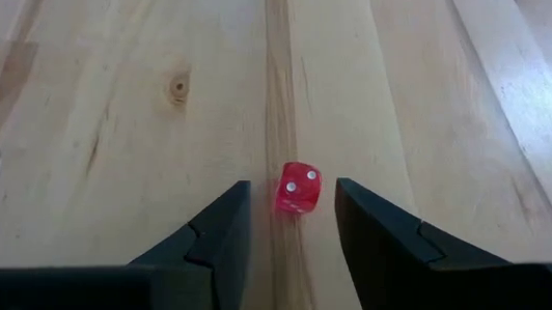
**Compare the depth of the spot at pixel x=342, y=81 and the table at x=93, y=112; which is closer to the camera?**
the table at x=93, y=112

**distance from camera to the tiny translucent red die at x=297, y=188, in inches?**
4.5 in

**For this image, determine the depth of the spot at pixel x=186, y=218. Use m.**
0.115 m

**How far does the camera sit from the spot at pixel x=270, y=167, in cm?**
12.7 cm

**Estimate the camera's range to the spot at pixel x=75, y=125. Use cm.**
12.5 cm

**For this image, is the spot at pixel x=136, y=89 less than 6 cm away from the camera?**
no

